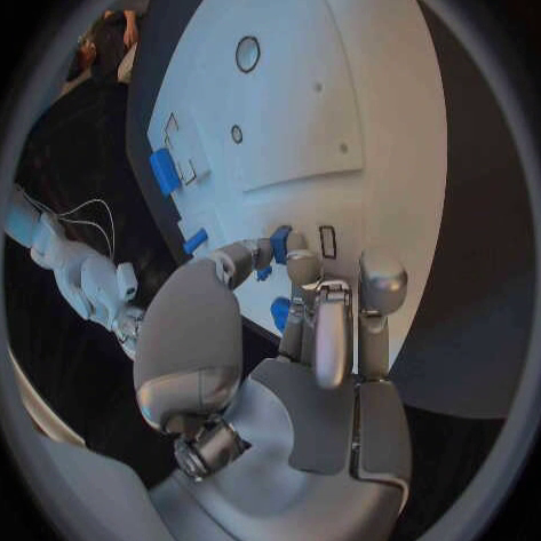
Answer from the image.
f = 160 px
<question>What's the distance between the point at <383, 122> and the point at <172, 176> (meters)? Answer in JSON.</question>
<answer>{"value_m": 0.267}</answer>
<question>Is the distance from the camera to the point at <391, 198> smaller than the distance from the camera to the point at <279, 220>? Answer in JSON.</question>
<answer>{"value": true}</answer>
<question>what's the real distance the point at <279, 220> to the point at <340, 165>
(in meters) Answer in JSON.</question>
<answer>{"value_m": 0.068}</answer>
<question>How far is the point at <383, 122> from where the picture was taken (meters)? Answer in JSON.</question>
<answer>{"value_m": 0.057}</answer>
